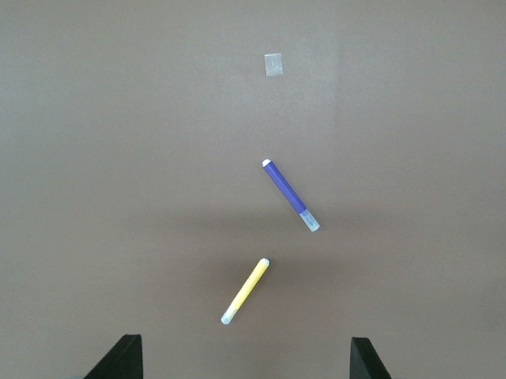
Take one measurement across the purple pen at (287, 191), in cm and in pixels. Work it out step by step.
Physical span ≈ 13.6 cm
Endpoints: (264, 160), (316, 230)
Span in the image = √((316 - 264)² + (230 - 160)²) = 87 px
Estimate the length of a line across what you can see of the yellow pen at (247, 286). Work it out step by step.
Physical span ≈ 13.5 cm
Endpoints: (222, 323), (267, 258)
Span in the image = √((267 - 222)² + (323 - 258)²) = 79 px
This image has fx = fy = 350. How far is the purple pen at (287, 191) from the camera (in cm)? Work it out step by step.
Depth = focal length · physical span / span in the image = 350 · 13.6 / 87 = 54.7 cm
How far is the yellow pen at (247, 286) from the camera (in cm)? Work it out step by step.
Depth = focal length · physical span / span in the image = 350 · 13.5 / 79 = 59.8 cm
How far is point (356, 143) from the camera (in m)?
0.53
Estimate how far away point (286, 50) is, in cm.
50.3
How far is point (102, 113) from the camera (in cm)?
53.3
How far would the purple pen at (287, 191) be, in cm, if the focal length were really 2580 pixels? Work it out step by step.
Depth = focal length · physical span / span in the image = 2580 · 13.6 / 87 = 403.3 cm
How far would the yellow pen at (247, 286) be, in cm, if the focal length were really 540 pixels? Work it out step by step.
Depth = focal length · physical span / span in the image = 540 · 13.5 / 79 = 92.3 cm
